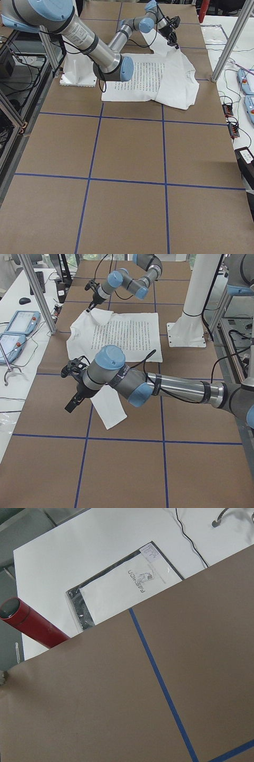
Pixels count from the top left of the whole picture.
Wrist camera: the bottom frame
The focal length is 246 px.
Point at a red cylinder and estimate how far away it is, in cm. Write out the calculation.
Pixel: (30, 621)
Opposite edges: (2, 603), (56, 644)
Size in pixels = √((56 − 2)² + (644 − 603)²) = 68 px
Actual size ≈ 16.3 cm
Depth = focal length × actual size / size in pixels = 246 × 16.3 / 68 = 59.0 cm
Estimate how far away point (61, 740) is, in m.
0.526
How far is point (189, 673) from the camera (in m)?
0.521
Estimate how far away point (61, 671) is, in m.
0.604
